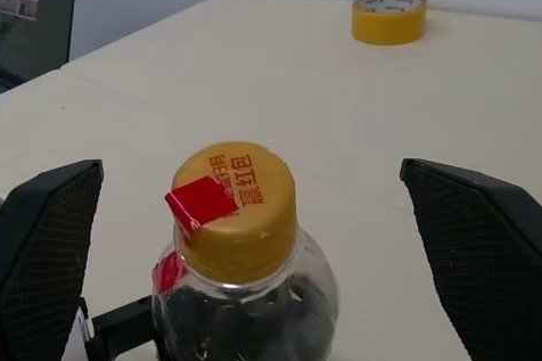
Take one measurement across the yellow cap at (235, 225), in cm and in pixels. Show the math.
True size ≈ 3.5 cm
Endpoints: (231, 142), (238, 282)
Apparent size = √((238 − 231)² + (282 − 142)²) = 140 px
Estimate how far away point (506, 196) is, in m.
0.074
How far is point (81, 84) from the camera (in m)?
0.570
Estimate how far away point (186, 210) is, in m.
0.103
